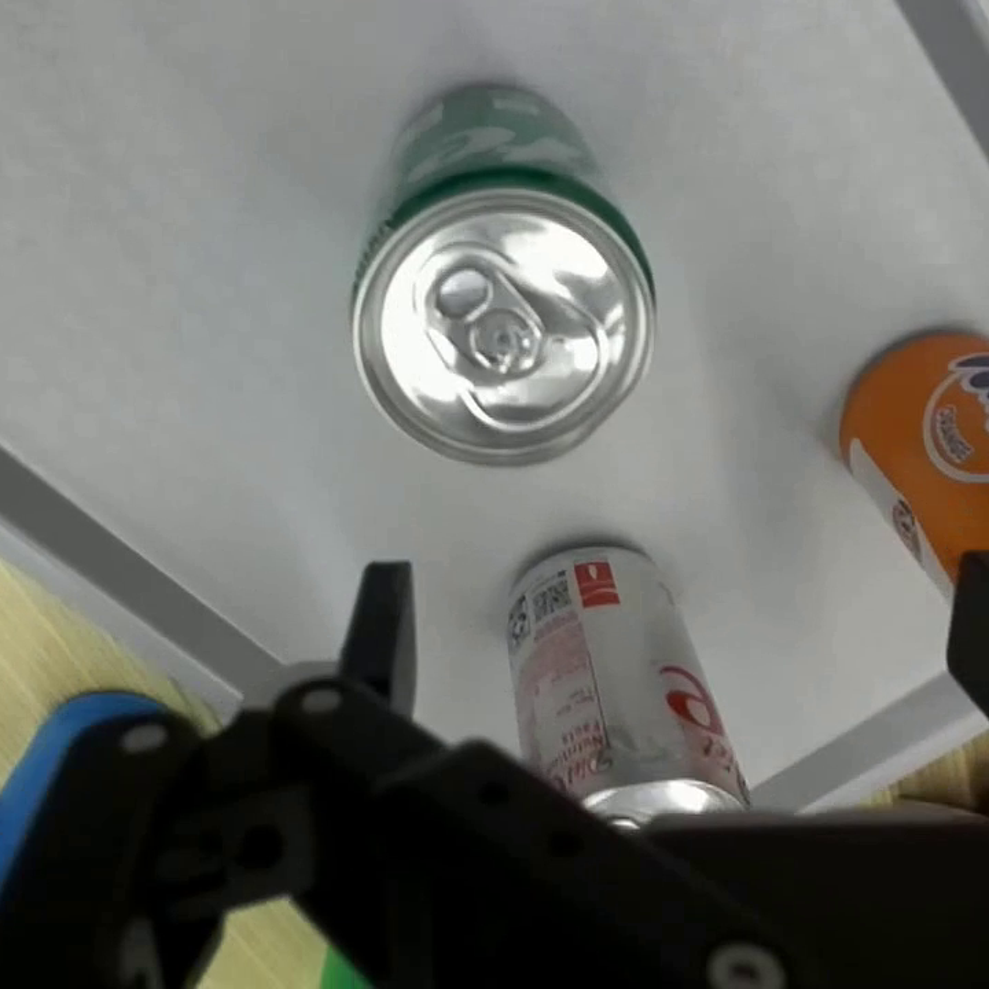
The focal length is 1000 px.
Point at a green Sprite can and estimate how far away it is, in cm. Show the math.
Pixel: (502, 293)
Edge pixels: (370, 240), (651, 321)
Size in the image = sqrt((651 - 370)**2 + (321 - 240)**2) = 292 px
Real size ~ 5.3 cm
Distance = focal length * real size / size in the image = 1000 * 5.3 / 292 = 18.2 cm
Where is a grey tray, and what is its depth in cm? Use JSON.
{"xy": [0, 208], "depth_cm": 26.4}
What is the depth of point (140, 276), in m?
0.275
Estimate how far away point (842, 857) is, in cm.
8.8
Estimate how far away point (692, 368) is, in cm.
29.8
